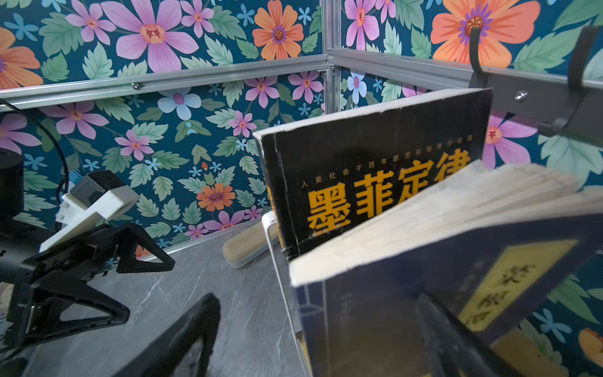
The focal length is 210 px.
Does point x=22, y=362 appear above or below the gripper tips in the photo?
In the photo, point x=22, y=362 is below the gripper tips.
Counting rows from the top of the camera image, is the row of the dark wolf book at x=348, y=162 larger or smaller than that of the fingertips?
The row number is smaller for the dark wolf book at x=348, y=162.
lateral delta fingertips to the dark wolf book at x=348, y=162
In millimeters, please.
That's 20 millimeters to the right.
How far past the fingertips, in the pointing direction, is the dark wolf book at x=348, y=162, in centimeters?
It's 4.8 centimeters.
